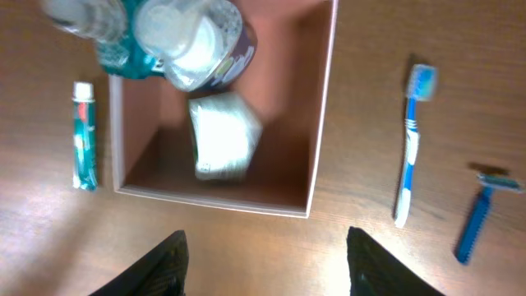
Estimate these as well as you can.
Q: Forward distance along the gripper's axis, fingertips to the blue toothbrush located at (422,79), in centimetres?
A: 22.0
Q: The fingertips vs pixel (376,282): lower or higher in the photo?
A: higher
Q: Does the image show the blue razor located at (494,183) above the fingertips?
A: yes
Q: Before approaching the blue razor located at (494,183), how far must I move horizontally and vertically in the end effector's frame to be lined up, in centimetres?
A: right: 25.9; down: 8.8
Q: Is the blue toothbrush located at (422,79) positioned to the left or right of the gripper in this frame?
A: right
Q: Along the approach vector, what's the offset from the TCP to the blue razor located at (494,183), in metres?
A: 0.181
